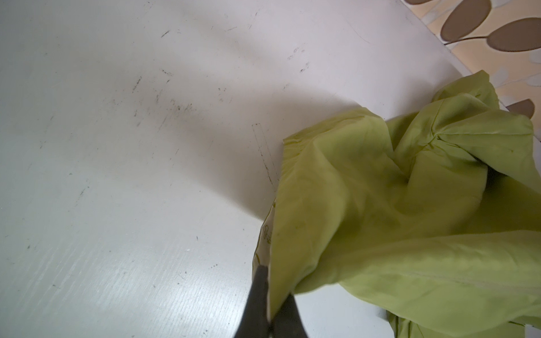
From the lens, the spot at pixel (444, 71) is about 43.3 centimetres away.
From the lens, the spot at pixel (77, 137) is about 18.8 centimetres away.
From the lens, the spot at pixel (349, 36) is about 33.6 centimetres away.
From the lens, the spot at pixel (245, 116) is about 24.8 centimetres away.
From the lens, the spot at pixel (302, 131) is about 27.2 centimetres away.
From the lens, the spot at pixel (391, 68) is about 36.5 centimetres away.
